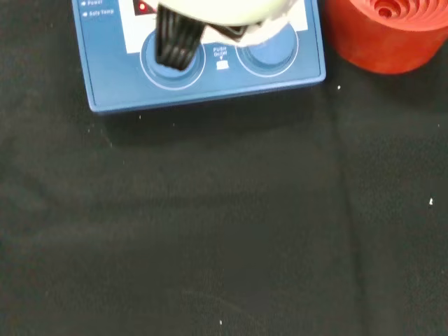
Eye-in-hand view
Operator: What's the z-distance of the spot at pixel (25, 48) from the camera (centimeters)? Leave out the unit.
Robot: 31.8
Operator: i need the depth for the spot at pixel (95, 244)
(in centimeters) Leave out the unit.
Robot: 27.6
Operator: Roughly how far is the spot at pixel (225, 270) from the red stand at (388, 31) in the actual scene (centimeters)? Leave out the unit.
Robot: 19.2
